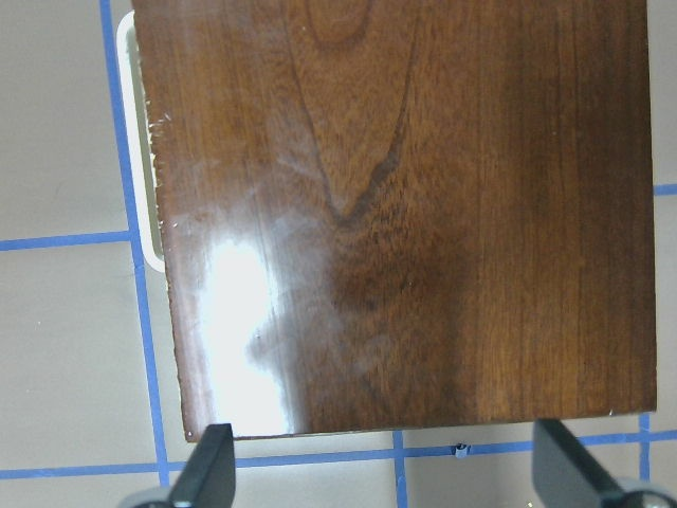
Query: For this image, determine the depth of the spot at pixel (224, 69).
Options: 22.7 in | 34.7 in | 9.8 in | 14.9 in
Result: 9.8 in
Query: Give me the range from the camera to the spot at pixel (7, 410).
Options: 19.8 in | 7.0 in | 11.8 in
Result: 19.8 in
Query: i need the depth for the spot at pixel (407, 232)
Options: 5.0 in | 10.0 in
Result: 10.0 in
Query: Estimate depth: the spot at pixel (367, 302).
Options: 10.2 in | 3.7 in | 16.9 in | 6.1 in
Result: 10.2 in
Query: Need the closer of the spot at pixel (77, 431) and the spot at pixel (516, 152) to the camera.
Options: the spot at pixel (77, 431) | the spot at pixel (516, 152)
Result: the spot at pixel (516, 152)
